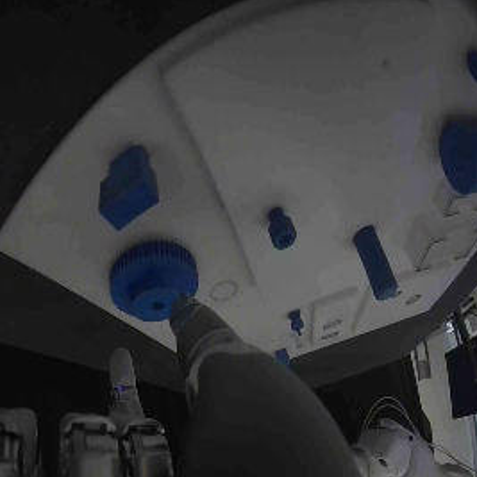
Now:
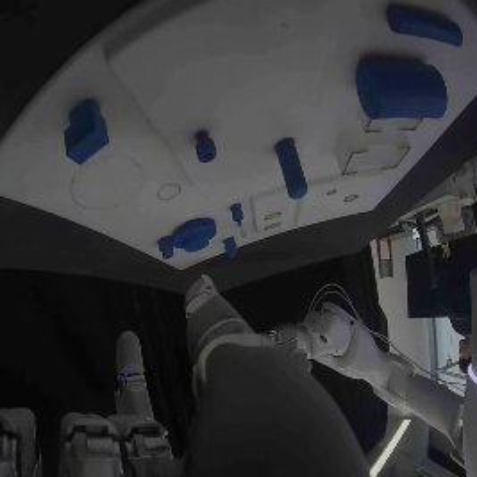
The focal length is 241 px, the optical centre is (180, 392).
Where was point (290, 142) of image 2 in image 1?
[371, 231]
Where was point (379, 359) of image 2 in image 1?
[438, 474]
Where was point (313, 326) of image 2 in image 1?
[371, 448]
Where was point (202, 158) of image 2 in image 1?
[277, 243]
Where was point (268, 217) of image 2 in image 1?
[328, 326]
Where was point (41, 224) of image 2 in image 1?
[73, 308]
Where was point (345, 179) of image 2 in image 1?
[416, 276]
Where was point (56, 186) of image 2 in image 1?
[90, 263]
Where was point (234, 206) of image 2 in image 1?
[293, 313]
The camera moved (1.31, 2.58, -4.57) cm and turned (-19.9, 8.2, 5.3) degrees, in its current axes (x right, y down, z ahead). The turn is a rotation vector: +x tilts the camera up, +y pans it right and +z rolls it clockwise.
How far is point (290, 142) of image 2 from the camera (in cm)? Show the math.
In image 1: (371, 231)
Lens distortion: too large to triangulate
Depth ≈ 13.6 cm
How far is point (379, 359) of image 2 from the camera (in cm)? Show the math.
In image 1: (438, 474)
Lens distortion: too large to triangulate
Depth ≈ 48.8 cm
